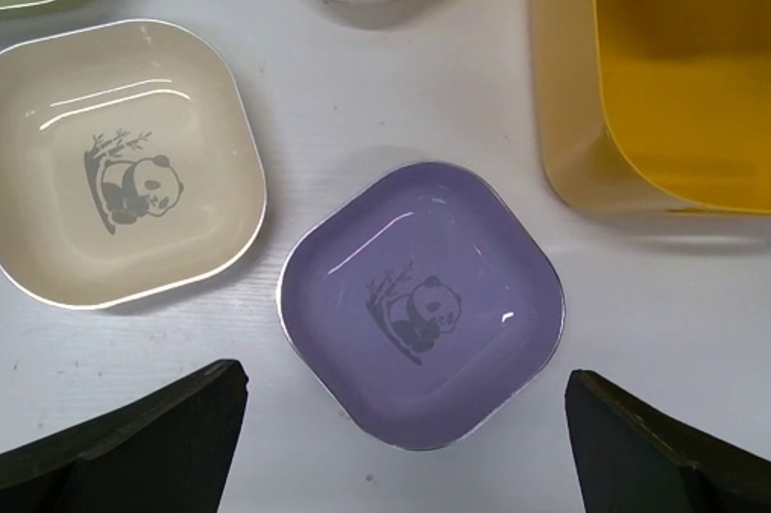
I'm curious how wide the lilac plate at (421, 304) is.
145 mm
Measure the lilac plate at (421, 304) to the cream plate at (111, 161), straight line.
198 mm
